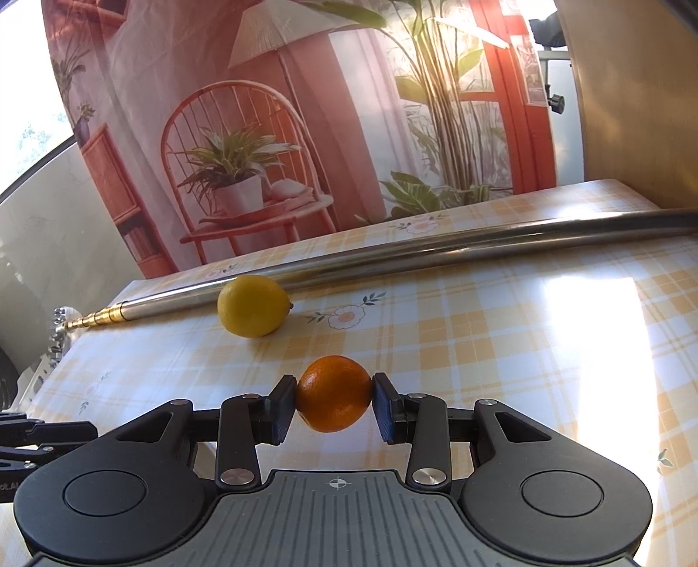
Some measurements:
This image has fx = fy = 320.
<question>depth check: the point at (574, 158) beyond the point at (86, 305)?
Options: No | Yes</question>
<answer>No</answer>
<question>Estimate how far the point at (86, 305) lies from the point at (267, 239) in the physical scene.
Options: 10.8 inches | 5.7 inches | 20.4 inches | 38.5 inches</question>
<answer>38.5 inches</answer>
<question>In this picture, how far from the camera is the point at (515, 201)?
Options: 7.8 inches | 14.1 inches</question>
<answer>14.1 inches</answer>
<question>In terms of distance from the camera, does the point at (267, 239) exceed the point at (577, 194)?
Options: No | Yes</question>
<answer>Yes</answer>
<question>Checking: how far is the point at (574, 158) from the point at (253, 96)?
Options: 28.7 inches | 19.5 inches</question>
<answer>28.7 inches</answer>
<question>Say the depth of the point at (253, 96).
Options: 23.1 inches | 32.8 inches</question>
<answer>23.1 inches</answer>
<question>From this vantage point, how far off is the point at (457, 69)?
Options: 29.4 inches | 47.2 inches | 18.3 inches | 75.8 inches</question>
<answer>18.3 inches</answer>
